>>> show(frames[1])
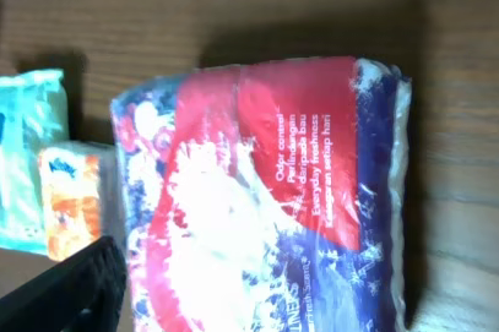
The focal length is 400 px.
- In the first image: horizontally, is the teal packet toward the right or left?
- left
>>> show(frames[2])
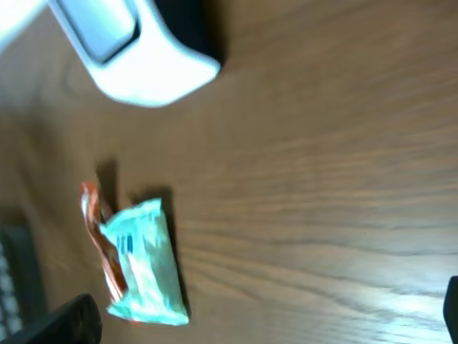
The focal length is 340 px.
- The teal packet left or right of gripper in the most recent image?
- left
